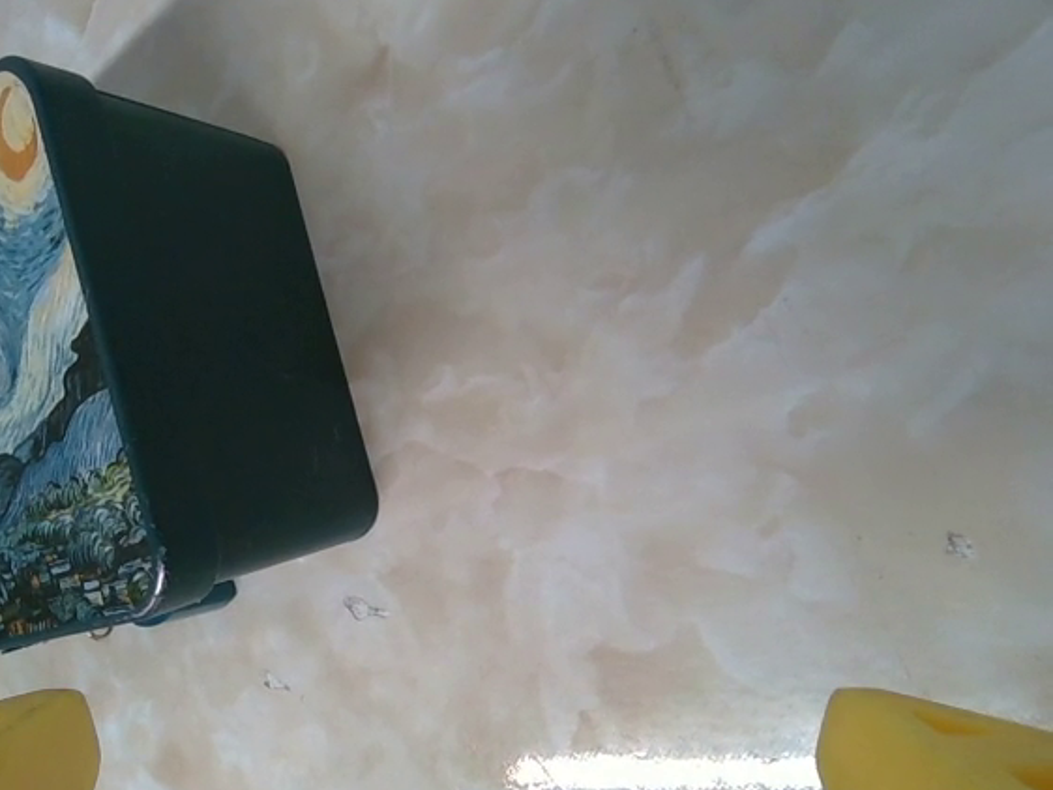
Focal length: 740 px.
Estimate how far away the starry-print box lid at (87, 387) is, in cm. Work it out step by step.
True size: about 12.3 cm
Opposite edges: (29, 62), (130, 620)
Apparent size = sqrt((130 - 29)^2 + (620 - 62)^2) = 567 px
Distance = focal length * true size / apparent size = 740 * 12.3 / 567 = 16.1 cm
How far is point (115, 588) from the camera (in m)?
0.162
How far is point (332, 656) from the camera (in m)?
0.232
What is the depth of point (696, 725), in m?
0.170
